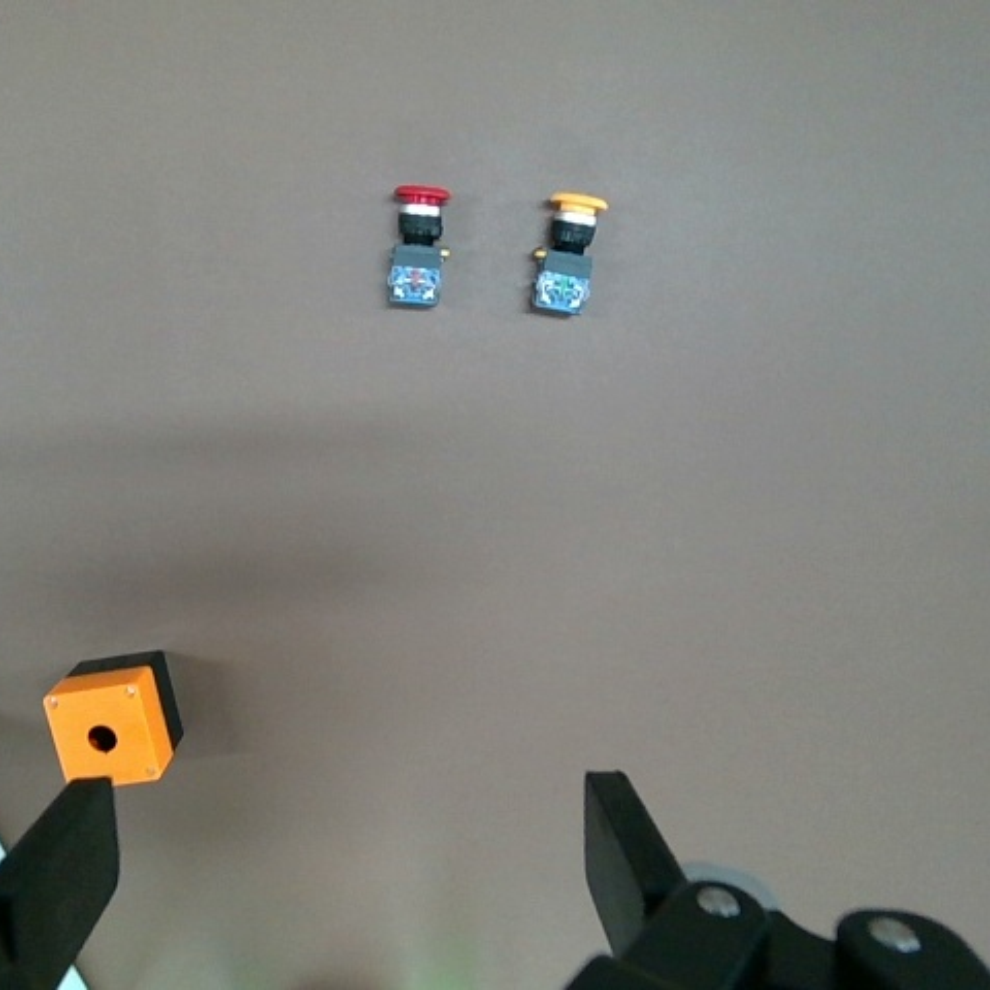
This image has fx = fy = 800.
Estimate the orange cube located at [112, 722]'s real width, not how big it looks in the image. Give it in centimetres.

I'd estimate 9.2 centimetres.

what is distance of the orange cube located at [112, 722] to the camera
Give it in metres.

About 0.574 metres from the camera.

